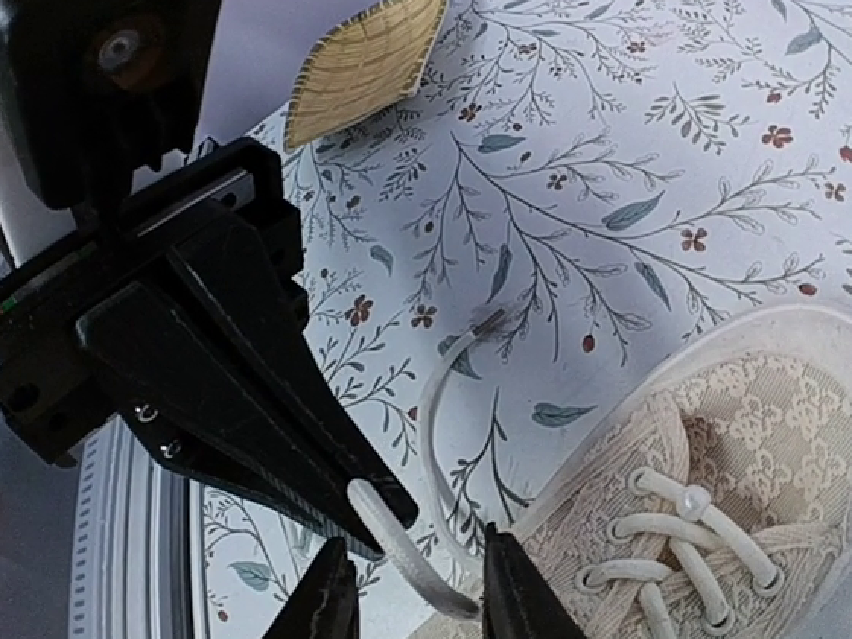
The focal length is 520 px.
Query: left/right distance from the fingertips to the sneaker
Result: Right by 75 mm
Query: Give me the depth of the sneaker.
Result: Around 109 mm
